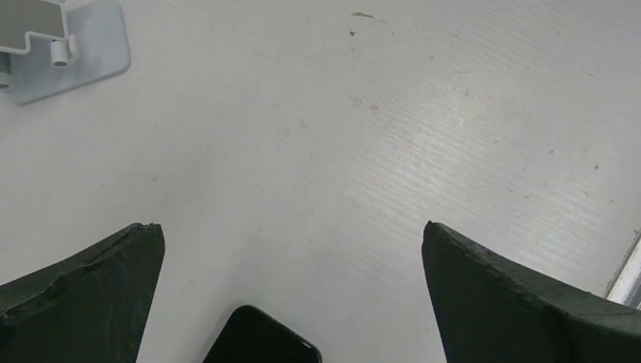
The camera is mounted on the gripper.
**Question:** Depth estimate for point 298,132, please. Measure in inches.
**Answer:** 13.0 inches

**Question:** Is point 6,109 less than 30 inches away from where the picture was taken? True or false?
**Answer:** true

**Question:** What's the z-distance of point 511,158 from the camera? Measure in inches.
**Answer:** 12.3 inches

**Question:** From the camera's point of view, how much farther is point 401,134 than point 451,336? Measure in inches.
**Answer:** 7.8 inches

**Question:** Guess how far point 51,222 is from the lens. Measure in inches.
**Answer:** 13.5 inches

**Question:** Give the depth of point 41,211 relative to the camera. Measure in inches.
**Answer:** 13.6 inches

